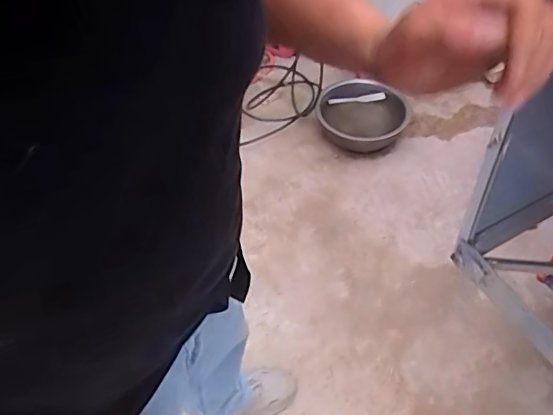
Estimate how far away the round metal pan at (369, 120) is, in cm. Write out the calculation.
Edges: (316, 115), (410, 115)
True span ≈ 36.1 cm
Apparent span = 410 − 316 = 94 px
Focal length ≈ 510 px
Distance = focal length × true span ÷ apparent span = 510 × 36.1 ÷ 94 = 195.9 cm
